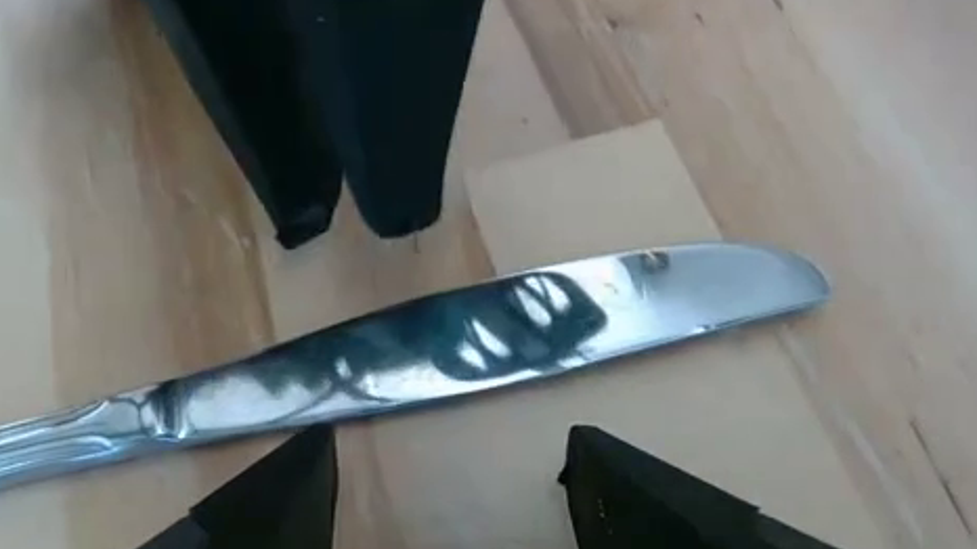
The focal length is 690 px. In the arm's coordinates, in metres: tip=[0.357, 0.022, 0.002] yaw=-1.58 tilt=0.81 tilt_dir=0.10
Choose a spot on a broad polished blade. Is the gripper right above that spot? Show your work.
Broad polished blade: pixel (514, 330)
Spot straight below the gripper: (464, 484)
Error right in the picture ≈ 0.010 m
Error up in the picture ≈ 0.024 m
Picture right, in the arm's axes = (cos(yaw), sin(yaw)) = (cos(-1.58), sin(-1.58)) = (-0.009, -1.000)
Picture up, in the arm's axes = (-sin(yaw), cos(yaw)) = (1.000, -0.009)
Move = error right × picture right + error up × picture up = 0.010 × (-0.009, -1.000) + 0.024 × (1.000, -0.009) = (0.024, -0.010) m
Target = tip + move = (0.357, 0.022) + (0.024, -0.010) = (0.381, 0.012) m
Length of the move = √(0.024² + (-0.010)²) = 0.026 m
Lined up (within 0.02 m)? 0.026 ≥ 0.02, so no
